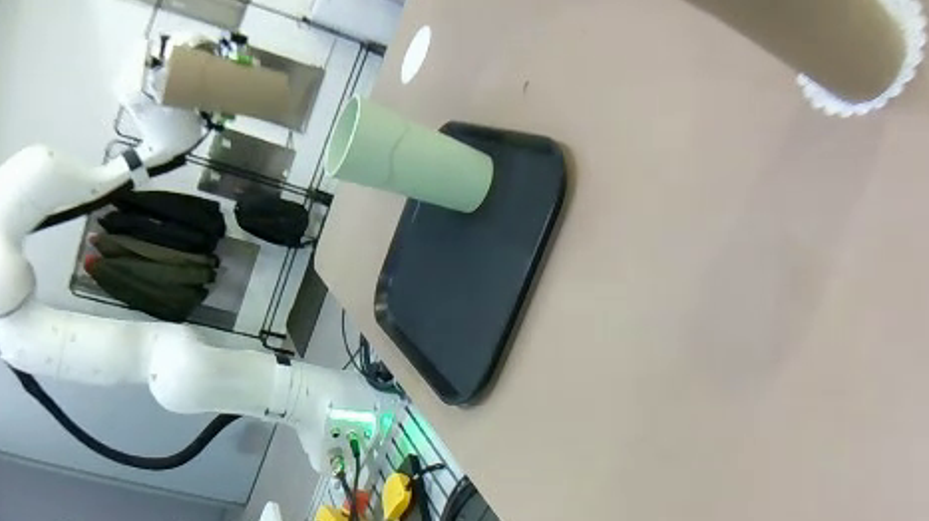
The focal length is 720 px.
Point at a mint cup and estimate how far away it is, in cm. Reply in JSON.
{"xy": [382, 152], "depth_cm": 66.9}
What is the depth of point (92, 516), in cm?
483.4
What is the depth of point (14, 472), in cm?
455.3
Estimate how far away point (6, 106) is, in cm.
384.2
